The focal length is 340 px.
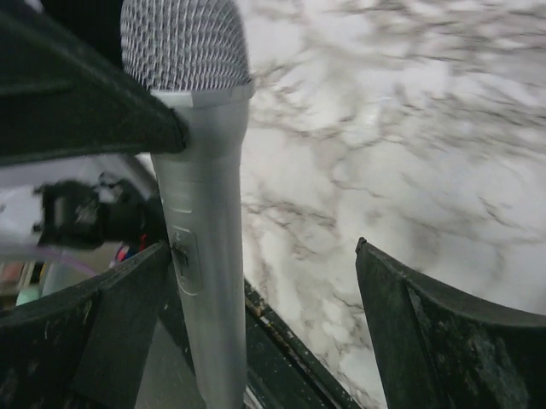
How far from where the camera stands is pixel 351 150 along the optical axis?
1.009 feet

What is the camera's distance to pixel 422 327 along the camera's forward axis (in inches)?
3.25

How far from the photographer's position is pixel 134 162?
1.888 ft

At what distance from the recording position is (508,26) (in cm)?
23.6

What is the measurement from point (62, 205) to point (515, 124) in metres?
0.473

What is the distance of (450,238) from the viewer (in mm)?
249

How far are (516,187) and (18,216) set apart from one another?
490 millimetres

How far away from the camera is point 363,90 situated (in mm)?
304

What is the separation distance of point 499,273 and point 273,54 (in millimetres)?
310

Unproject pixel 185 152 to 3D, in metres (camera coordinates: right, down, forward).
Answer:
(-0.032, -0.019, 0.118)

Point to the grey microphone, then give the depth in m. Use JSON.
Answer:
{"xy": [200, 196], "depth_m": 0.131}

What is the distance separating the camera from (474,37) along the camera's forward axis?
248mm

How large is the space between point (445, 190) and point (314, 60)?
0.187m

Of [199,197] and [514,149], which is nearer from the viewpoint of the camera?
[199,197]

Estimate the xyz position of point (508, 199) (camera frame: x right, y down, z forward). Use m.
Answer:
(0.160, -0.004, 0.227)

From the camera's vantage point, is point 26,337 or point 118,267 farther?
point 118,267

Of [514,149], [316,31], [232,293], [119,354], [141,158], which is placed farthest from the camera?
[141,158]

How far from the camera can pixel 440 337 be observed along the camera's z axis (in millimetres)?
74
